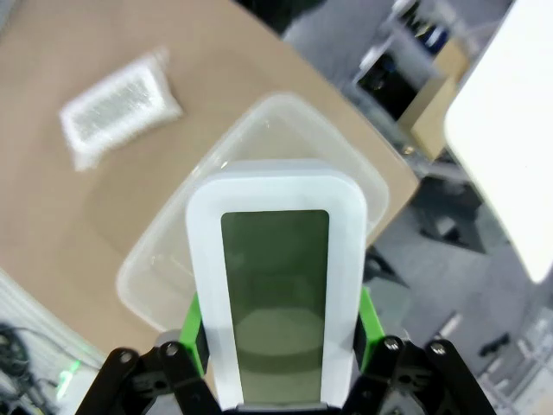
From the viewpoint of this photo, the bare clock at <275, 290> is 4.4 in away.
The distance from the bare clock at <275, 290> to pixel <339, 326> is 1.2 in.
Along the camera's viewing axis, pixel <278, 57> is 16.2 in out.
The camera is separated from pixel <178, 350> by 3.8 in.
As far as I can tell, pixel <339, 326> is 4.6 in from the camera.
The photo places pixel <492, 26> at a depth of 42.9 in.
Between pixel <130, 63> and pixel <471, 357>, the nearer to the camera turns out to be pixel <130, 63>.
The distance between the lens and pixel <124, 57> is 14.7 in.
